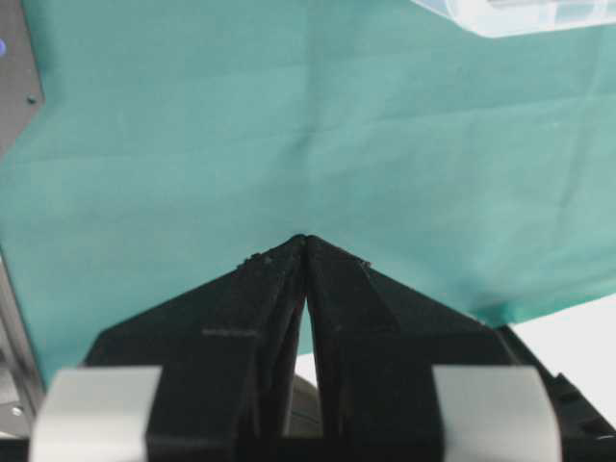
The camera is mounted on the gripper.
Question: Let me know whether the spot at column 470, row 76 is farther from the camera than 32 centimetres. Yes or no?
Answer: Yes

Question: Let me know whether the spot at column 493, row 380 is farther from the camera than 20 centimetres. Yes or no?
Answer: No

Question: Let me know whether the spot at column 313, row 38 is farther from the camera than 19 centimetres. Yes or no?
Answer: Yes

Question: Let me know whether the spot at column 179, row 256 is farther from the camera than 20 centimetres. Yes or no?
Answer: Yes

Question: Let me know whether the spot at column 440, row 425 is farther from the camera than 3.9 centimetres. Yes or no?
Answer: Yes

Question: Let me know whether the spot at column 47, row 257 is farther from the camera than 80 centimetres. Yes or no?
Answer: No

